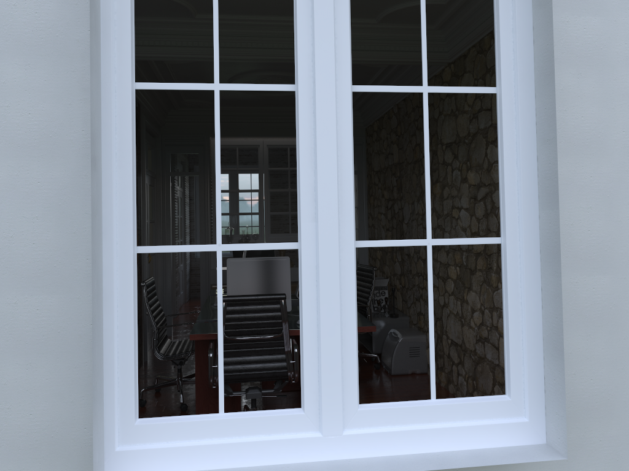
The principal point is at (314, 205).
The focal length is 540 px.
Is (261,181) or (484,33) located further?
(261,181)

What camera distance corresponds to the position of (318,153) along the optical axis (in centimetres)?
185

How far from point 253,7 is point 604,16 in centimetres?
239

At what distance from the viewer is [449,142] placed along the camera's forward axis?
15.1ft

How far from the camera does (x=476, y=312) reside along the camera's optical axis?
4.08 m

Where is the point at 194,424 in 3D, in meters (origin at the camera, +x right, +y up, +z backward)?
(-0.39, -0.72, -1.78)

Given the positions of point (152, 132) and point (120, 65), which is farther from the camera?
point (152, 132)

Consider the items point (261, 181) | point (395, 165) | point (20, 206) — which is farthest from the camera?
point (261, 181)

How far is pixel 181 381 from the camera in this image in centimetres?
462

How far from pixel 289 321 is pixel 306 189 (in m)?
2.45

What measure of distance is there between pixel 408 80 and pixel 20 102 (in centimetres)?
421

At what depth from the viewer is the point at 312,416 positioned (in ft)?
6.01

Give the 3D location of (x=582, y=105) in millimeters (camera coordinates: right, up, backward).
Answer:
(1046, 389, -2127)

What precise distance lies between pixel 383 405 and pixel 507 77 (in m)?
1.24

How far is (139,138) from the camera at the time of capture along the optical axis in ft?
18.9

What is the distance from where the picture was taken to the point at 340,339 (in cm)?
184

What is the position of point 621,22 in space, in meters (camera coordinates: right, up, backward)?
(1.22, 0.73, -2.16)

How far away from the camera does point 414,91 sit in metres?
1.94

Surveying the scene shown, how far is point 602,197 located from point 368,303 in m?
3.38

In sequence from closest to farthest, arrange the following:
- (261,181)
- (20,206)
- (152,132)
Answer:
(20,206) → (152,132) → (261,181)

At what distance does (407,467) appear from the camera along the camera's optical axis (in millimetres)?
1757

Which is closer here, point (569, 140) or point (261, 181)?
point (569, 140)

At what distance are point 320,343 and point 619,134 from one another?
143 centimetres
